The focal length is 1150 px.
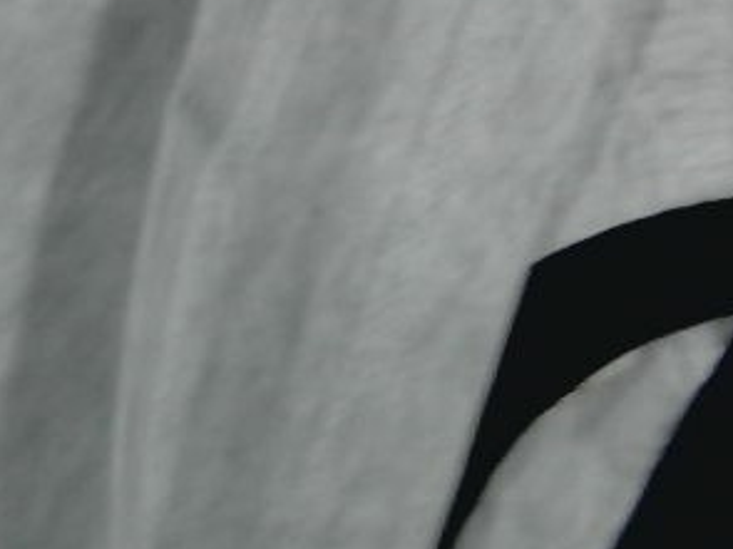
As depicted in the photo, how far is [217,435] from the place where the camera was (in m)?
0.16

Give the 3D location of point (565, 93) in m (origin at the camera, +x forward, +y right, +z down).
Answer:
(0.178, 0.031, -0.028)

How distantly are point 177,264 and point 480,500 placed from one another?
0.06 metres

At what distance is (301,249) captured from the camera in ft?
0.55

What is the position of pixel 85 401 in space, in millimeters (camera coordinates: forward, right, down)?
(157, -39, 17)

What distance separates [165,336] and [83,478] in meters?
0.02

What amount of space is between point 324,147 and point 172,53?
26 mm

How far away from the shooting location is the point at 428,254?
17.1cm

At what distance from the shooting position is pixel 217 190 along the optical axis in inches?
6.42

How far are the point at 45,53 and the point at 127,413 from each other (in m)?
0.05

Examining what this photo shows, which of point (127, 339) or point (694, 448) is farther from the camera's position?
point (694, 448)

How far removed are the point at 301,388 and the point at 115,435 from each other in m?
0.03

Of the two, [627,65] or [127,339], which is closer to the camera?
[127,339]

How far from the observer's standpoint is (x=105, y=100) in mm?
159

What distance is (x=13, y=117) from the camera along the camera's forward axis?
0.512 ft

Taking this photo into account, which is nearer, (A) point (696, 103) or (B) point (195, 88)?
(B) point (195, 88)

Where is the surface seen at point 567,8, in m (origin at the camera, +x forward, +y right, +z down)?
(0.179, 0.031, -0.041)

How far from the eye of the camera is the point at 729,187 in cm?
18.4

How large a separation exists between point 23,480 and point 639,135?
0.10 m

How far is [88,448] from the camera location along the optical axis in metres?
0.16

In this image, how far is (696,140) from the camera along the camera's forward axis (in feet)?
0.60
